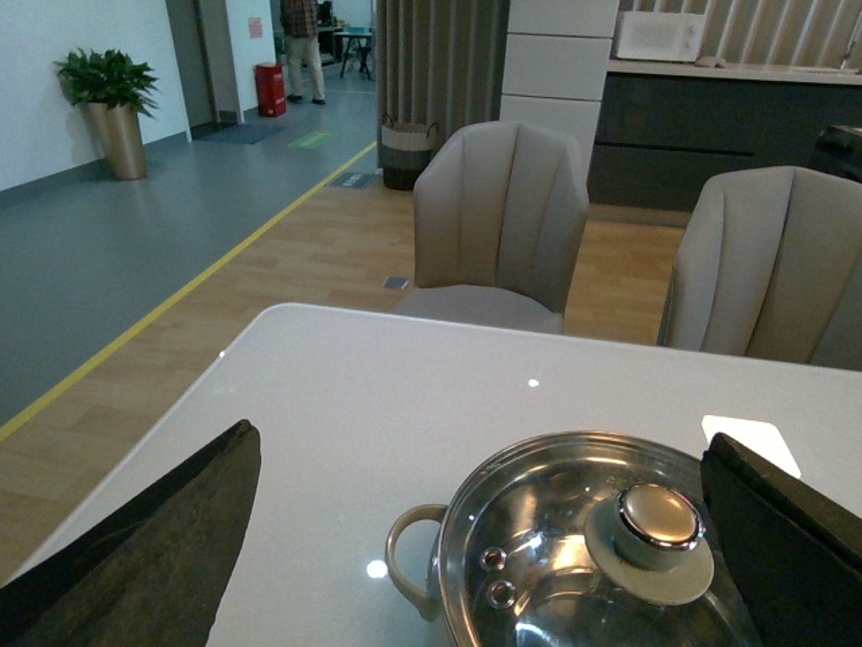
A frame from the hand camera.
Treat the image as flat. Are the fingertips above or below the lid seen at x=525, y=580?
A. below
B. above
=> B. above
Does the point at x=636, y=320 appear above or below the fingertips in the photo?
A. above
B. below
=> A. above
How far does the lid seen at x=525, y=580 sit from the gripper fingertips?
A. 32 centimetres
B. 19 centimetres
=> A. 32 centimetres
